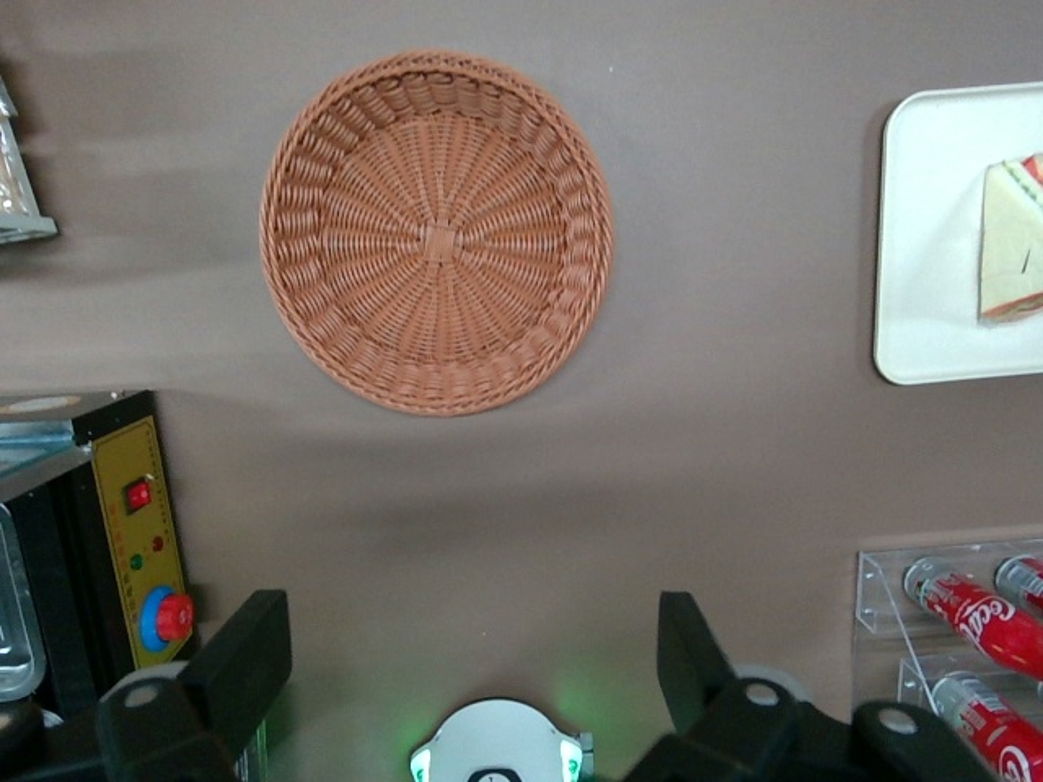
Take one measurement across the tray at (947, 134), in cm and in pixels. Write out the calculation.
Real span ≈ 26.5 cm
Edges: (959, 90), (959, 378)
Apparent span = 378 - 90 = 288 px
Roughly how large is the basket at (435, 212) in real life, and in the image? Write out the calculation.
Real span ≈ 29.3 cm
Edges: (436, 51), (436, 414)
Apparent span = 414 - 51 = 363 px
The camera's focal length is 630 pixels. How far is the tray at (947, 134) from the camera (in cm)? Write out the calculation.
Distance from the camera = focal length × real span / apparent span = 630 × 26.5 / 288 = 58.0 cm
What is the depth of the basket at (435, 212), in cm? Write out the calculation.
Distance from the camera = focal length × real span / apparent span = 630 × 29.3 / 363 = 50.9 cm
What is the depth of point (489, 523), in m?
0.639
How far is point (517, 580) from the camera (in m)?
0.654
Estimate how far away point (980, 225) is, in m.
0.588
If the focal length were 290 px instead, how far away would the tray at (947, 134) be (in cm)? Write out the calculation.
Distance from the camera = focal length × real span / apparent span = 290 × 26.5 / 288 = 26.7 cm
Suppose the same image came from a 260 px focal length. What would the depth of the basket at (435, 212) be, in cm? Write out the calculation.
Distance from the camera = focal length × real span / apparent span = 260 × 29.3 / 363 = 21.0 cm
